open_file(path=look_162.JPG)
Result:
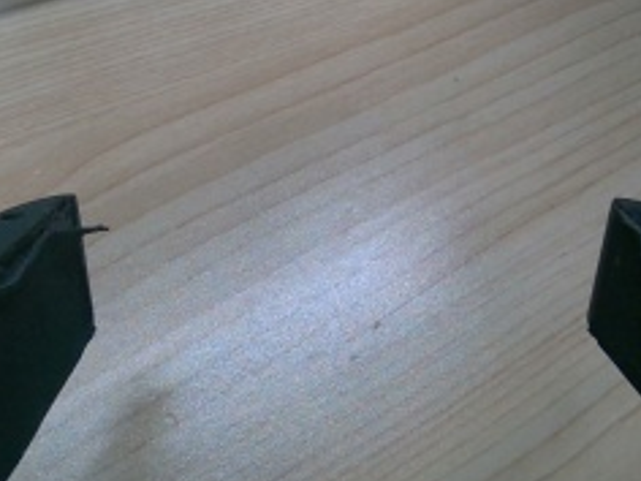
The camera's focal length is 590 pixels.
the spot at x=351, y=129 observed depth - 0.17 m
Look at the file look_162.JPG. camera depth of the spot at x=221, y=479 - 0.12 m
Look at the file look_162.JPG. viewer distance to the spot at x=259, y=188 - 0.15 m
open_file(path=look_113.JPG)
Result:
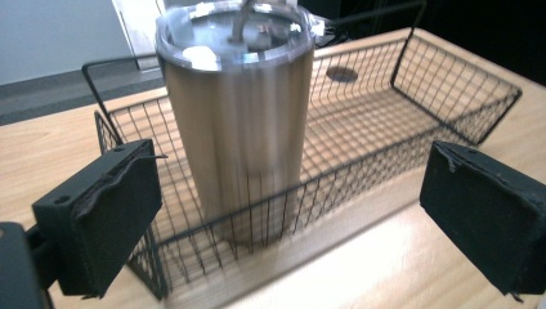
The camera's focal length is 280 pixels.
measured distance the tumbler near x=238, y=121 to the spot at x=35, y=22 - 1.72 m
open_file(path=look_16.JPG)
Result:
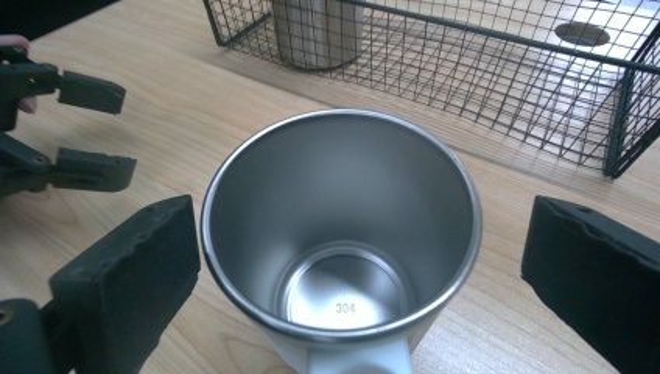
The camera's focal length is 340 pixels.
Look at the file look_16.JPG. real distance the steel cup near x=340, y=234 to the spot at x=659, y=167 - 0.24 m
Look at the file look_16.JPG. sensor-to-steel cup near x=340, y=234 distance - 0.15 m
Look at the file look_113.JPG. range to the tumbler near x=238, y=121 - 0.15 m
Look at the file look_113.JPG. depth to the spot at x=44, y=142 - 0.32 m
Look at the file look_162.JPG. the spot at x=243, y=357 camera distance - 0.13 m
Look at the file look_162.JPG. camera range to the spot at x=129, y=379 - 0.13 m
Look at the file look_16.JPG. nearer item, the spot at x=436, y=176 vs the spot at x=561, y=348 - the spot at x=436, y=176
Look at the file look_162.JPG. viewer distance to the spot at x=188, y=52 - 0.17 m
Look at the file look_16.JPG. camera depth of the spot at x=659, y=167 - 0.23 m
